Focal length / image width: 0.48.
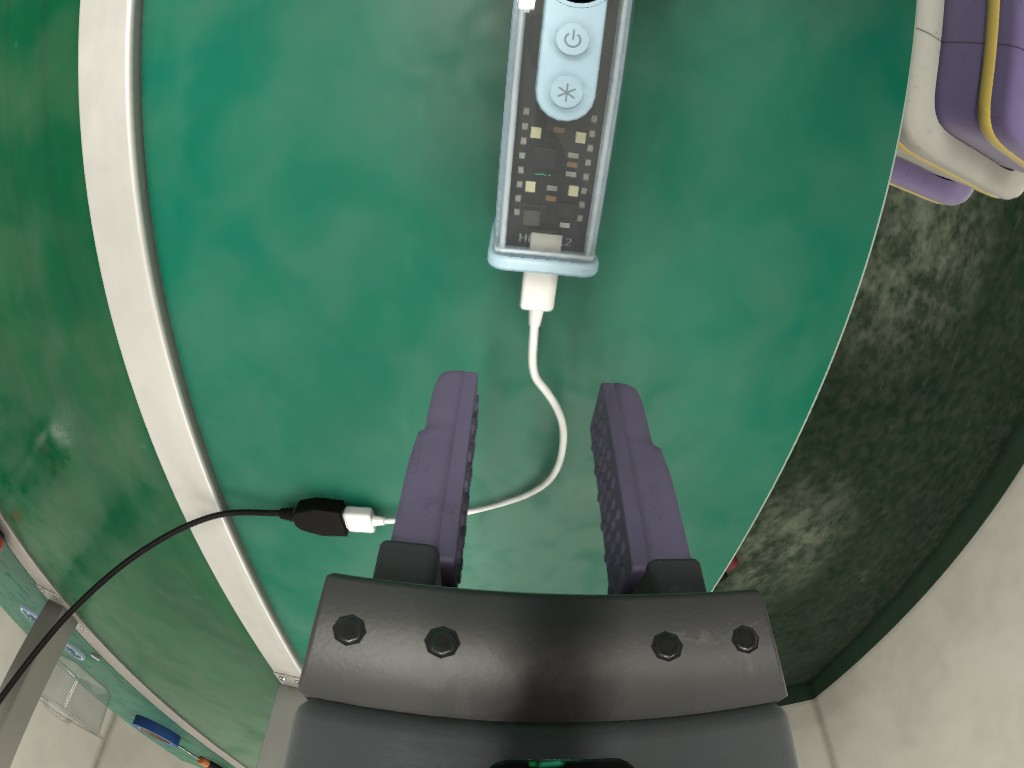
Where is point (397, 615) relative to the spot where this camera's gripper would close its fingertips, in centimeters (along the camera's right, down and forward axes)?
(-2.2, 2.8, -6.8)

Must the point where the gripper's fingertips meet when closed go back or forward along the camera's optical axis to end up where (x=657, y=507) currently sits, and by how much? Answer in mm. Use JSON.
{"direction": "back", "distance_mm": 37}

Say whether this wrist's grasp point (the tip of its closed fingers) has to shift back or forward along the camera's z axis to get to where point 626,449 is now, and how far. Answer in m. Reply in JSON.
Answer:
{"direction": "back", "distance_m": 0.024}

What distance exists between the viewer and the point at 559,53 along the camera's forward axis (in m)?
0.101

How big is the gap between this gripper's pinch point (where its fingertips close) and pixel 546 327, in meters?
0.071

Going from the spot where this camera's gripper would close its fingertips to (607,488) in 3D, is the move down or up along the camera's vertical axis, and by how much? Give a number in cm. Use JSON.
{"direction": "down", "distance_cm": 1.9}

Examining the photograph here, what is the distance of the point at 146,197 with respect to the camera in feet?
0.529

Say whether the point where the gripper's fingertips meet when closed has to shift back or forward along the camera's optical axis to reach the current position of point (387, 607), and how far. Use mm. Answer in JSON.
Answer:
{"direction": "back", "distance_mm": 68}

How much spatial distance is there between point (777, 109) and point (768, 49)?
2.4cm

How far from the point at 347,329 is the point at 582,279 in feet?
0.323

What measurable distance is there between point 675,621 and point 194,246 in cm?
21.7

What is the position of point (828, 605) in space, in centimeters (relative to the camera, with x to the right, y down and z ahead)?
(137.4, 96.2, 167.2)

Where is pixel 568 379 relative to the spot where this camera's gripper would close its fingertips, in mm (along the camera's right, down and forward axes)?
(18, -6, 78)

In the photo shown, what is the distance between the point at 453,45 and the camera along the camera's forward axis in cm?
13.9

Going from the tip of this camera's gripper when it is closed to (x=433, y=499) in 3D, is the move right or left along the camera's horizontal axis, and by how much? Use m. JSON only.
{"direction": "left", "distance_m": 0.021}

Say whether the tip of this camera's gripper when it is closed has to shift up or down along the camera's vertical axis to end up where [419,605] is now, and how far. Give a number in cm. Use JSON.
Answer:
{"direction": "down", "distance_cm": 2.7}

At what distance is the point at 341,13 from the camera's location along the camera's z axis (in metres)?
0.130

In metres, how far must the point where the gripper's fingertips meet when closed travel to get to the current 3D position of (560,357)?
0.076

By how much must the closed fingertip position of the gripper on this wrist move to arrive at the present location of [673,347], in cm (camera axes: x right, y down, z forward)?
(6.2, -2.0, 6.9)

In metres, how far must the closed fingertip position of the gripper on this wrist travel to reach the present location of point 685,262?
0.094
